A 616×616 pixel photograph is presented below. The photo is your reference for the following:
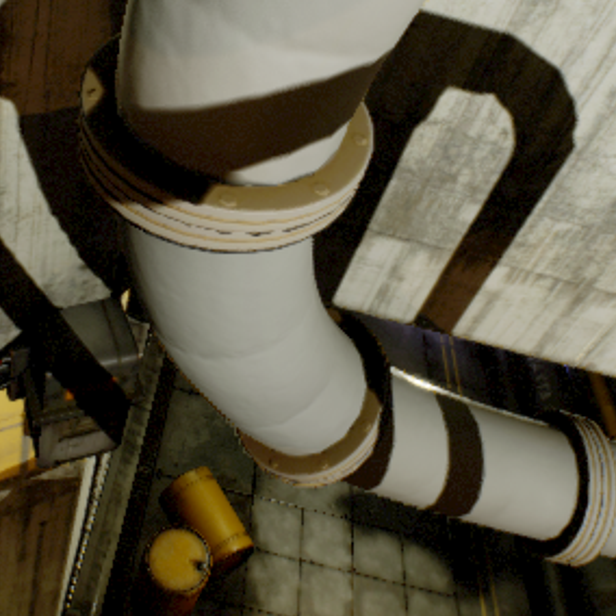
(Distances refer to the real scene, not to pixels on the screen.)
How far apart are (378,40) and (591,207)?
1.89 metres

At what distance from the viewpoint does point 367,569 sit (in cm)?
1055

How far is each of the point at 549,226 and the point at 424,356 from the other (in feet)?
35.8

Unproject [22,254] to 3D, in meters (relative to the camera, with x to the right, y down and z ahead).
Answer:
(-1.22, -0.23, 2.83)

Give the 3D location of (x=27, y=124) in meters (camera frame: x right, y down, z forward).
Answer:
(-1.02, -0.66, 2.35)

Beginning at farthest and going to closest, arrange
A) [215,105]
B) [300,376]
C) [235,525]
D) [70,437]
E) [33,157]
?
[235,525] > [70,437] > [33,157] > [300,376] > [215,105]

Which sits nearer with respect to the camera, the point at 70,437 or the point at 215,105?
the point at 215,105

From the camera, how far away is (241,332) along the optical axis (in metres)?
1.79

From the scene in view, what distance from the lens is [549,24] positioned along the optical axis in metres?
2.23

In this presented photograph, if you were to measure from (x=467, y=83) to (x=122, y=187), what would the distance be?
1.52 m

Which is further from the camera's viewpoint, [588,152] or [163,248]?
[588,152]

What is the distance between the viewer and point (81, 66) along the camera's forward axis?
2287 millimetres

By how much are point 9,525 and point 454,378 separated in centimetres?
998

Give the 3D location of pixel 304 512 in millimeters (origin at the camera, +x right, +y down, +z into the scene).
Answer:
(-126, 2885, 10767)

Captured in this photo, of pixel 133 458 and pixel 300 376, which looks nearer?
pixel 300 376

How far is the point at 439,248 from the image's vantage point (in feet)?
9.67

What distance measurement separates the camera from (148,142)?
4.23 ft

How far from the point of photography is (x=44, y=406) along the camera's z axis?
10.4 ft

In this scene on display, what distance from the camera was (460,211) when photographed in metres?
2.80

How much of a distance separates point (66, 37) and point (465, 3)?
52.2 inches

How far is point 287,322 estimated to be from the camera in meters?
1.88

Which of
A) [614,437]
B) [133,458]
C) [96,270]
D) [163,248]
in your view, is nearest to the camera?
[163,248]

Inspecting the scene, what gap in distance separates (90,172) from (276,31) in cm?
54
